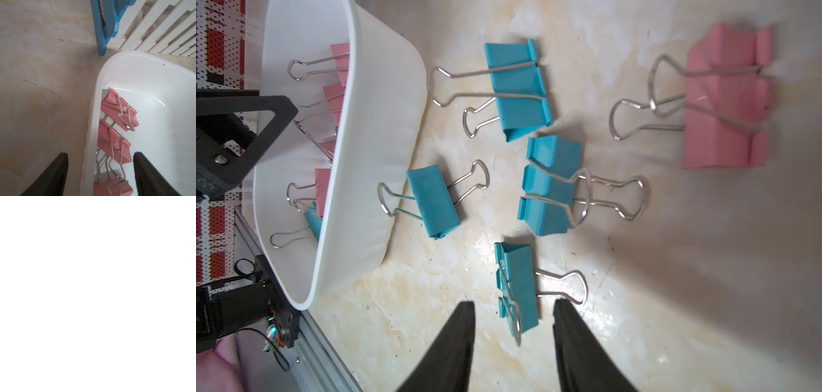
Query: L/R offset to the loose teal clip at <518, 285> from the tips?
Result: Right: 0.4 centimeters.
Query: What's the along-axis gap between the gripper tips and the loose teal clip at <518, 285>?
a: 3.7 centimeters
b: 15.1 centimeters
c: 7.5 centimeters
Result: a
